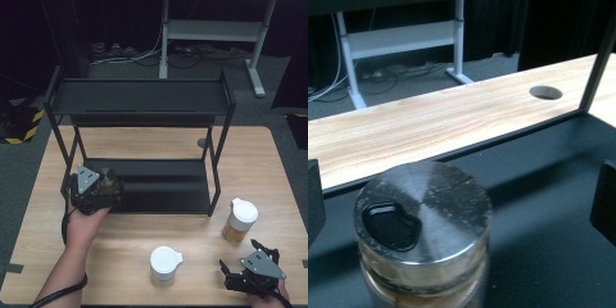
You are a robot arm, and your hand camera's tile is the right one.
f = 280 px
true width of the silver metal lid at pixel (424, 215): 4 cm
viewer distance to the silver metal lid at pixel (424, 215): 9 cm
